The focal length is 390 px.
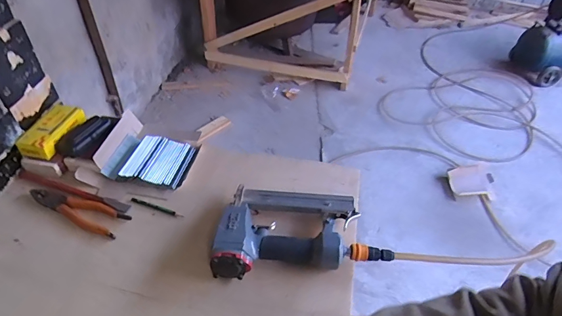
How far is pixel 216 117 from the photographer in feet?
5.88

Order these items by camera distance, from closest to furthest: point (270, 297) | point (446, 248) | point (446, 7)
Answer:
point (270, 297), point (446, 248), point (446, 7)

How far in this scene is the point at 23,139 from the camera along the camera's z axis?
698mm

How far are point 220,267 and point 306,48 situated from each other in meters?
1.84

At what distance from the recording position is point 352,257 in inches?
23.46

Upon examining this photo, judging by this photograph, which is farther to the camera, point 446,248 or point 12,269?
point 446,248

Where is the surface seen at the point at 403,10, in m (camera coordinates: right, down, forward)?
(0.722, -0.873, 2.280)

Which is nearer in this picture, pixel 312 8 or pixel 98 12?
pixel 98 12

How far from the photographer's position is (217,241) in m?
0.56

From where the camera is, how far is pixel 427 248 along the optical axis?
4.407 ft

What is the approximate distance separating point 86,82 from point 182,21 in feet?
2.50

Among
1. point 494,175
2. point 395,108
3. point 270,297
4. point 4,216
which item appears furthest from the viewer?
point 395,108

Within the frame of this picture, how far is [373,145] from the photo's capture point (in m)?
1.66

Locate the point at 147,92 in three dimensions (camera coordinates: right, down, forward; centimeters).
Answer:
(-63.0, -30.8, 182.3)

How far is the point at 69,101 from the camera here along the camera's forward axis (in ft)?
4.28

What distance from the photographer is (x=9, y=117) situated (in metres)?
0.68

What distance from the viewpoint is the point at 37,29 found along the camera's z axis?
114.2cm

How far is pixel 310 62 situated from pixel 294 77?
11.4cm

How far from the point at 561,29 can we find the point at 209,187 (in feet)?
6.54

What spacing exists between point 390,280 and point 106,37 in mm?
1332

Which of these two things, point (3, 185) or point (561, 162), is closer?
point (3, 185)

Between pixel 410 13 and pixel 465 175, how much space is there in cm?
120.9

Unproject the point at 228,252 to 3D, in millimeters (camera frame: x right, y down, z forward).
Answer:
(-75, 136, 556)
